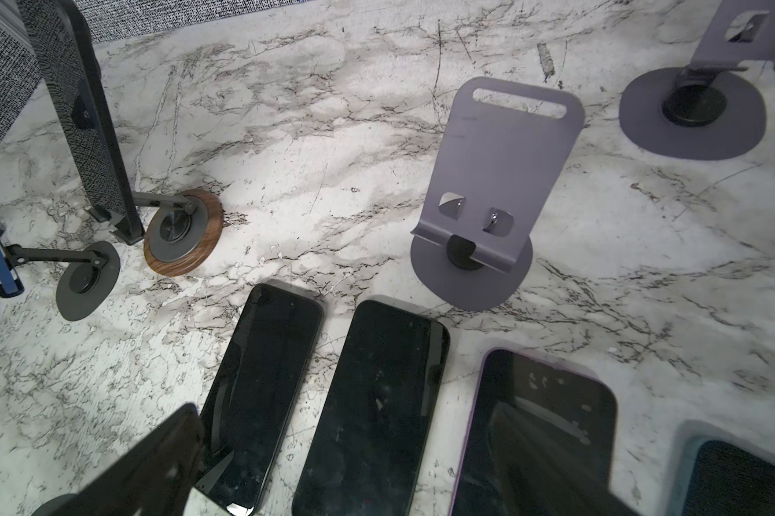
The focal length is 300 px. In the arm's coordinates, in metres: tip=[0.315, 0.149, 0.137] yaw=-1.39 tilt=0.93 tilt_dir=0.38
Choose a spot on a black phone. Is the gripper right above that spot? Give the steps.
Black phone: at (366, 449)
Going straight down, the gripper lands at: (395, 416)
Error right in the picture: about -0.021 m
Error up in the picture: about -0.019 m
Picture right, in the arm's axes = (cos(yaw), sin(yaw)) = (cos(-1.39), sin(-1.39)) = (0.180, -0.984)
Picture up, in the arm's axes = (-sin(yaw), cos(yaw)) = (0.984, 0.180)
Move = error right * picture right + error up * picture up = -0.021 * (0.180, -0.984) + (-0.019) * (0.984, 0.180) = (-0.022, 0.017) m
Target = tip + move = (0.315, 0.149) + (-0.022, 0.017) = (0.293, 0.166) m
Distance to move = sqrt((-0.022)^2 + 0.017^2) = 0.028 m
Lined up (within 0.02 m)? 0.028 >= 0.02, so no
